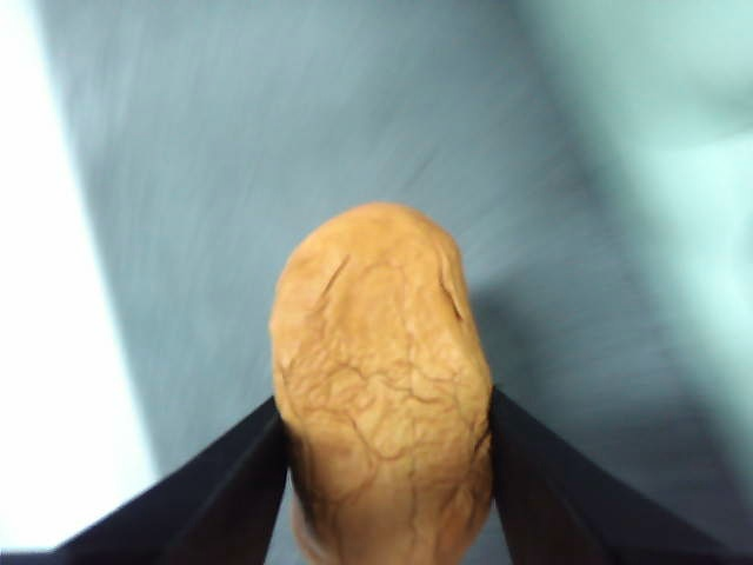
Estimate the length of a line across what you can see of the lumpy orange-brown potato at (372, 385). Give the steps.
Real size ~ 4.3 cm
Endpoints: (274, 393), (489, 377)
Size in the image = sqrt((489 - 274)**2 + (393 - 377)**2) = 216 px
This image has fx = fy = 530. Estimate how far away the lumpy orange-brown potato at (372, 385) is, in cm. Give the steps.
Distance from the camera = focal length * real size / size in the image = 530 * 4.3 / 216 = 10.6 cm
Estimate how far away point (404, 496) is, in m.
0.10
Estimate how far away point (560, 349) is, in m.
0.21
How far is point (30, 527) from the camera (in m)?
0.21
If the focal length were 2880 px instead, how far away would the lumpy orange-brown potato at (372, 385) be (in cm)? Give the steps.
Distance from the camera = focal length * real size / size in the image = 2880 * 4.3 / 216 = 57.3 cm
